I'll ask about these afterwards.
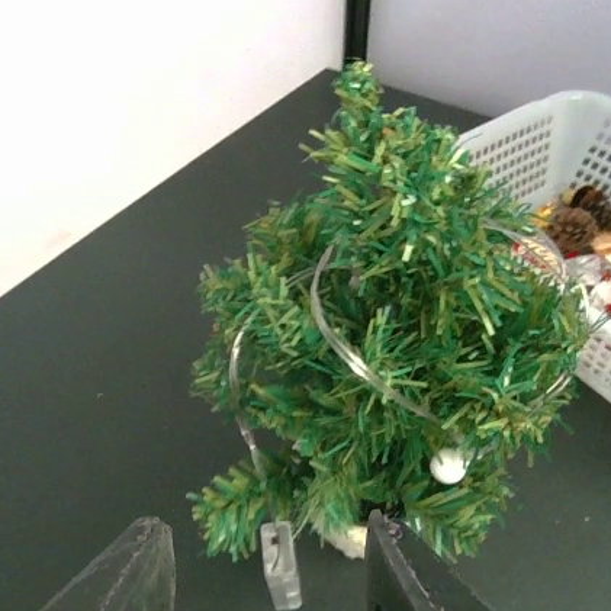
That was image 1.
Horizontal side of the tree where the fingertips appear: left
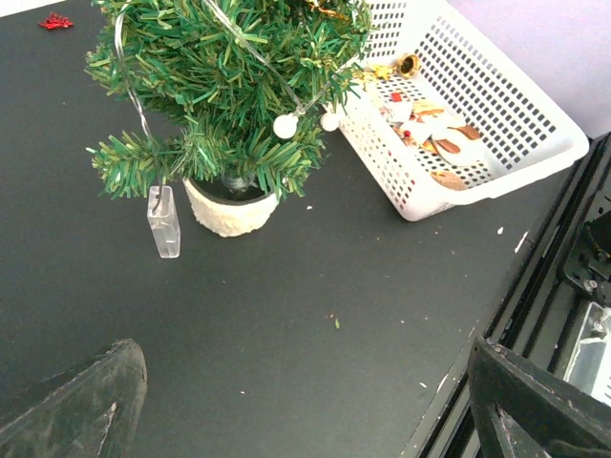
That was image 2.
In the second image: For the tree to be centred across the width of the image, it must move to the right.
